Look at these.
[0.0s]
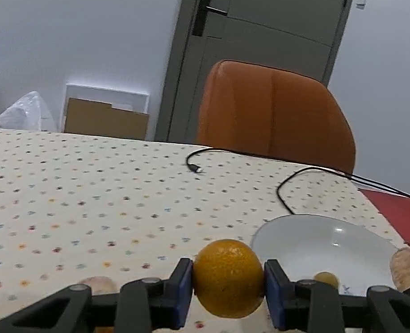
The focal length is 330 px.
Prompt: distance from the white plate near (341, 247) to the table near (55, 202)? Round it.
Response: Best guess: 33 cm.

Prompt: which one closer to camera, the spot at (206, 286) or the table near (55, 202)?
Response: Should be the spot at (206, 286).

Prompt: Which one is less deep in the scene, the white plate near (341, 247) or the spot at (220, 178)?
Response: Looks like the white plate near (341, 247).

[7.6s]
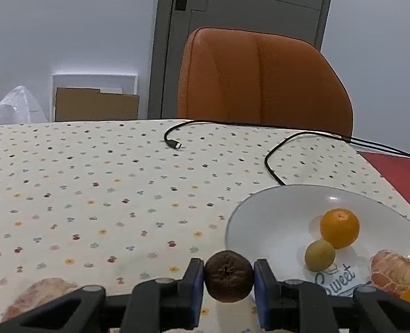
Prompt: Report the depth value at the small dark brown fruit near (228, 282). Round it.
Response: Depth: 13 cm.

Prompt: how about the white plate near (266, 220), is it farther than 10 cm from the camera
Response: yep

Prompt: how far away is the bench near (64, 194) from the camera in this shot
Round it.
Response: About 33 cm from the camera.

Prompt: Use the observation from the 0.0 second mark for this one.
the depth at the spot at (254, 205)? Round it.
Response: Around 45 cm.

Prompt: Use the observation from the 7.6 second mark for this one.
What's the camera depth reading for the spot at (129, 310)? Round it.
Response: I'd estimate 8 cm.

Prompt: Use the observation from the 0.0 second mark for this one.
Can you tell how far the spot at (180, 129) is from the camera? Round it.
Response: 179 cm or so.

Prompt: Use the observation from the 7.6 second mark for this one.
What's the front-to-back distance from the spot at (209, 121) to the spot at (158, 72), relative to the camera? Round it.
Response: About 107 cm further away.

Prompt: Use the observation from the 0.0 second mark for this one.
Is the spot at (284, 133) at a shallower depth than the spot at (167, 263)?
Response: nope

